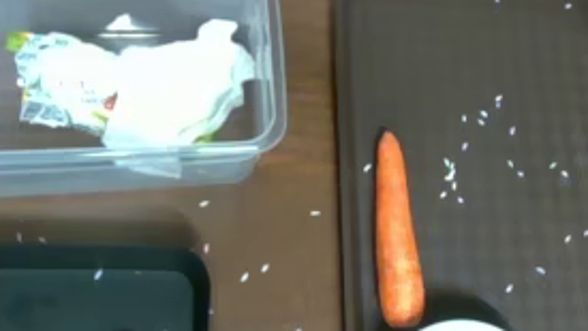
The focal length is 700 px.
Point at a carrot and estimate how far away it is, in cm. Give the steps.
Location: (398, 253)
Edge pixels: (390, 133), (404, 324)
Apparent size = sqrt((404 - 390)^2 + (324 - 133)^2) = 192 px
Real size: about 13.4 cm
Distance = focal length * real size / apparent size = 700 * 13.4 / 192 = 48.9 cm
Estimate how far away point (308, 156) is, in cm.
49.6
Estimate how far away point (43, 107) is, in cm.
45.1
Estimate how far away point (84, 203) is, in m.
0.45
